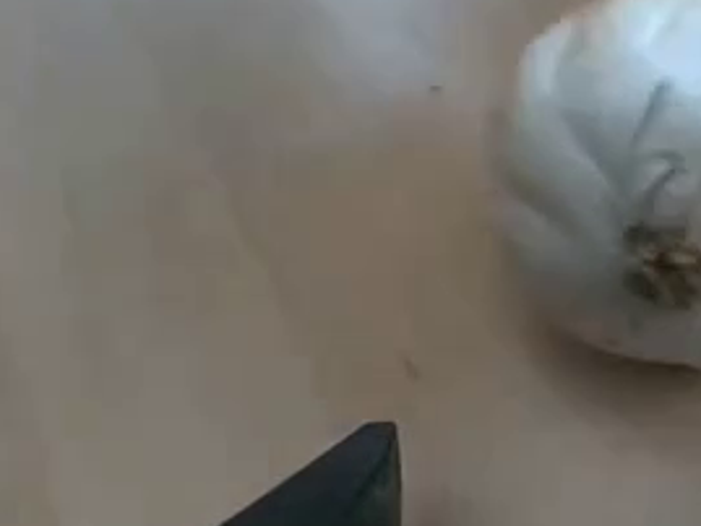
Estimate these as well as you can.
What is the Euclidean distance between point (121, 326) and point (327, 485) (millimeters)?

81 millimeters

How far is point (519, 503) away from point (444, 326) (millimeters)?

31 millimeters

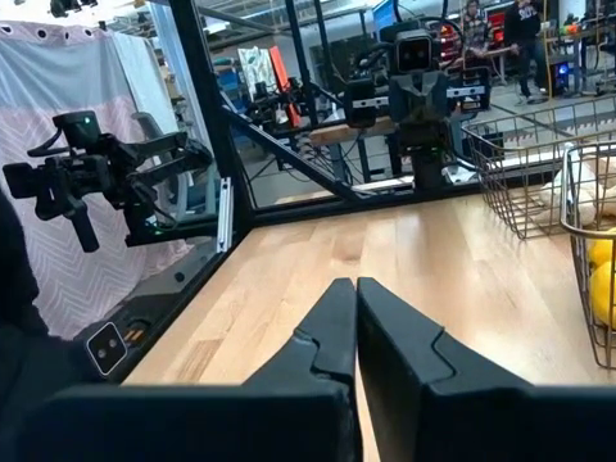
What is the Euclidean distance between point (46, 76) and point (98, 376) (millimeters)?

2715 millimeters

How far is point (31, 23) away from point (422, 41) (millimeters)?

2804 millimeters

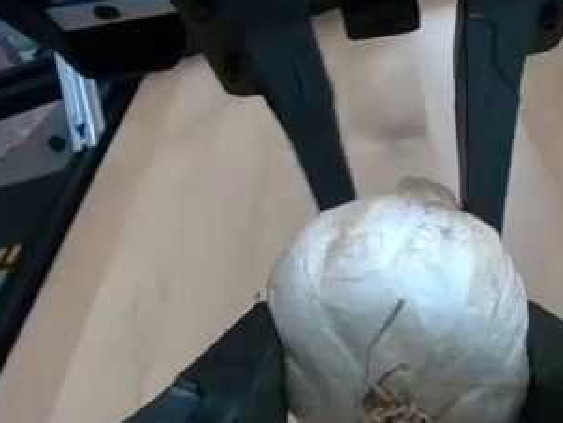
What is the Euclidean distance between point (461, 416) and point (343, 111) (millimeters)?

301 millimeters

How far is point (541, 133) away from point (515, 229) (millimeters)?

66 millimeters

